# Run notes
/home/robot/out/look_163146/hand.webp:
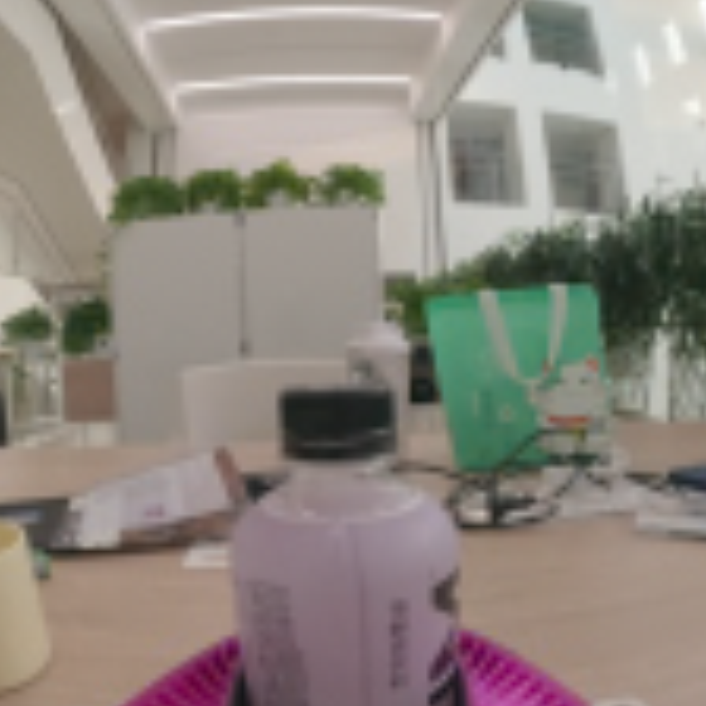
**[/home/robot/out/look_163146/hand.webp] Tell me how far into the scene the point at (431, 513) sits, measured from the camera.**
11.0 cm

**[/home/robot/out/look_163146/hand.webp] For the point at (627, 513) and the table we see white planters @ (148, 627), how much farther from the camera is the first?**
21.0 cm

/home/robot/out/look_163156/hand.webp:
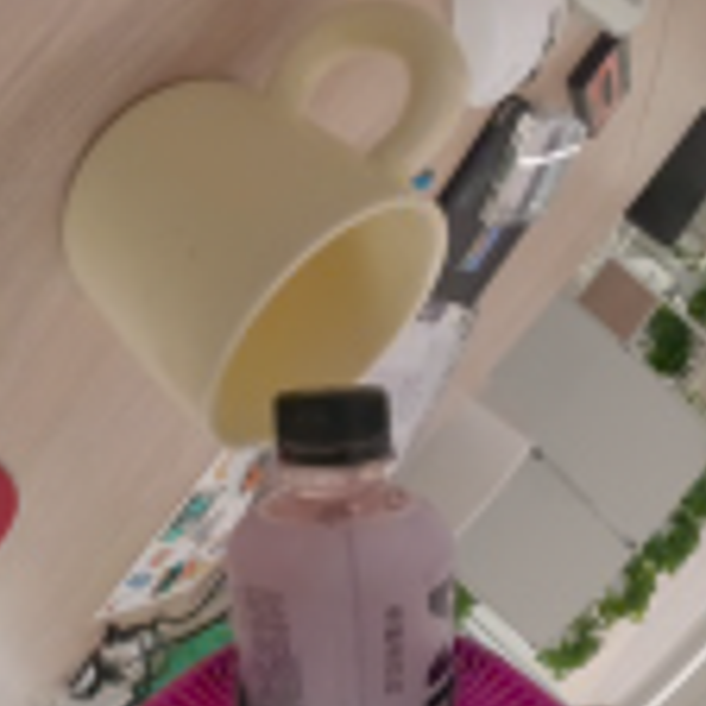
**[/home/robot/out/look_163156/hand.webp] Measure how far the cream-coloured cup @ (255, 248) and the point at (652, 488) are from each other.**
301.7 cm

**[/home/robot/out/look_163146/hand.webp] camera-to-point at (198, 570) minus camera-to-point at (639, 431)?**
-65.1 cm

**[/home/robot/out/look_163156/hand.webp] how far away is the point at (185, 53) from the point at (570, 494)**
292.5 cm

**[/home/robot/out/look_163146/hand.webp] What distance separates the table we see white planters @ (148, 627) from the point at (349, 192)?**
317.3 cm

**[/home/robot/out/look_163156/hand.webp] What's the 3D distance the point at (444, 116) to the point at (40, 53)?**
11.3 cm

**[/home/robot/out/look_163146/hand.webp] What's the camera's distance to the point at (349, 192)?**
326.9 cm

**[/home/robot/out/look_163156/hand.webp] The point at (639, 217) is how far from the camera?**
129.8 cm

